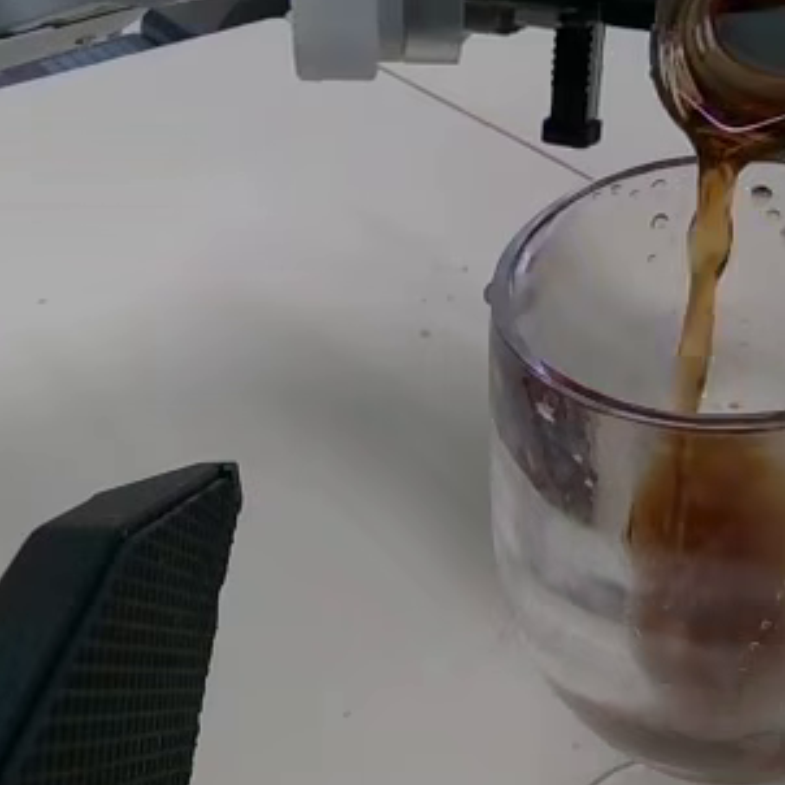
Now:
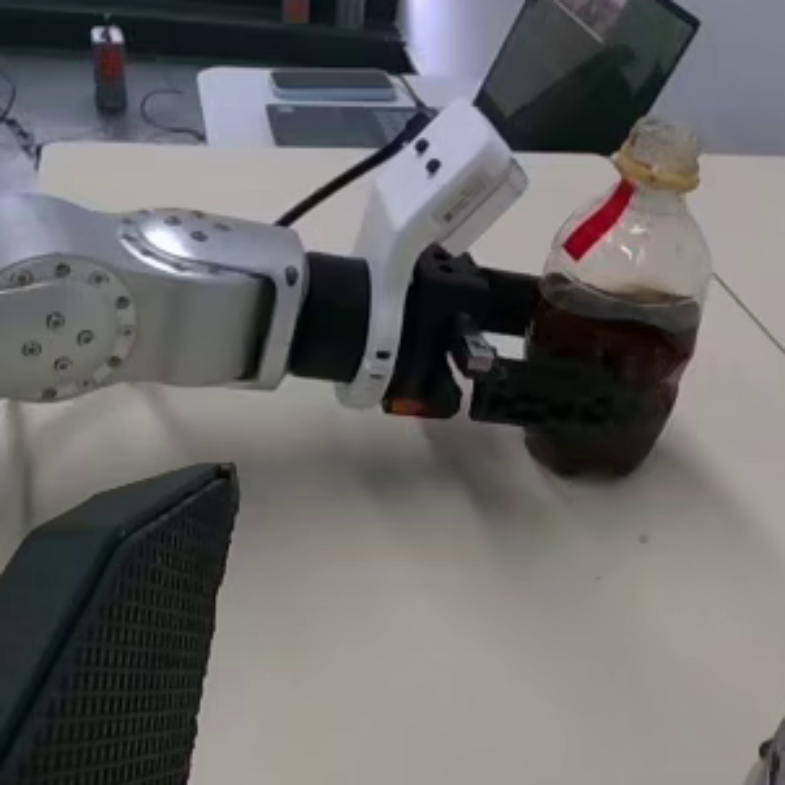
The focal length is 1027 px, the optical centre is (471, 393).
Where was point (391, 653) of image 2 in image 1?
hidden
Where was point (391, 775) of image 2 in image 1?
[244, 594]
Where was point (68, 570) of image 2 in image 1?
on the gripper
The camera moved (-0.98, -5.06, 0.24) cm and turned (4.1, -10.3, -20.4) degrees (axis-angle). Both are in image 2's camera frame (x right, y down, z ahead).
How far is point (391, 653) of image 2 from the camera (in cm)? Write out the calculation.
Match in image 1: hidden, so can't triangulate
Estimated depth ≈ 34.1 cm
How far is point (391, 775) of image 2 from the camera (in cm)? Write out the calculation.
Match in image 1: (244, 594)
Lens distortion: small
With the camera's turn undone = (244, 594) rotated by (-4.1, 10.3, 20.4) degrees = (359, 604)
Parallax in y = 604 − 775 = -171 px
Pixels from centre = 604 − 393 = 211 px
Depth = (focal length × move down − pixels from centre × move ahead) ÷ parallax = (1027 × (-5.06) − 211 × 0.24) ÷ (-171) = (-5196.62 − 50.64) ÷ (-171) = -5247.26 ÷ (-171) = 30.7 cm
